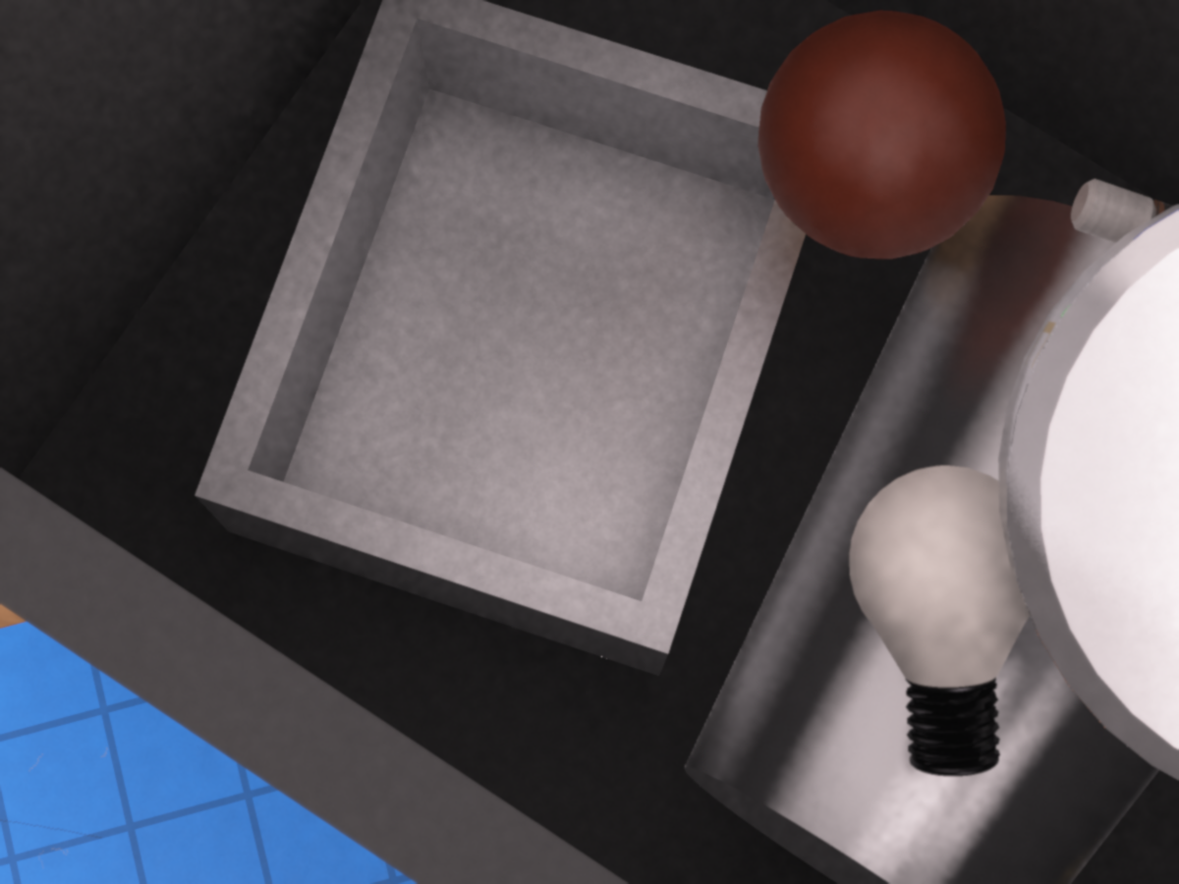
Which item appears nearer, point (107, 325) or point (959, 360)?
point (959, 360)

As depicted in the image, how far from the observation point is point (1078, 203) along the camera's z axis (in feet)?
1.096

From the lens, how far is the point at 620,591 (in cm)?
41.4

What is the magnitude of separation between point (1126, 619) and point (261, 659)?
4.35 inches

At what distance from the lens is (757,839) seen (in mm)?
408

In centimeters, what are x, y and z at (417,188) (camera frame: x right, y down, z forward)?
(-3.4, -5.1, 43.1)

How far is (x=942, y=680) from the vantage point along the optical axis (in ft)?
1.044

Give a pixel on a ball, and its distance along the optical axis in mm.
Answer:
[881, 135], 332 mm

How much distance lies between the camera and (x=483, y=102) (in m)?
0.432

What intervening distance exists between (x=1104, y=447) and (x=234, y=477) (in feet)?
0.546

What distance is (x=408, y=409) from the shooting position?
1.382ft

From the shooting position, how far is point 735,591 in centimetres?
41.8

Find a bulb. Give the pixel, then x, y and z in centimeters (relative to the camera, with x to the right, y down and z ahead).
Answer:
(941,608), at (5.0, 2.4, 31.0)

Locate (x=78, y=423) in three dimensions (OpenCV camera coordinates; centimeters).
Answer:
(-10.0, -0.4, 42.3)

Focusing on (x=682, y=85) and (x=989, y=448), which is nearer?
(x=989, y=448)

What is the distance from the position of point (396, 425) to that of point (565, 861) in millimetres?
188

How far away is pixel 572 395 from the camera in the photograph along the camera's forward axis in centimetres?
42.2

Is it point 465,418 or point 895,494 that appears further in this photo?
point 465,418

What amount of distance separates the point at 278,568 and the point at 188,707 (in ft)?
0.566
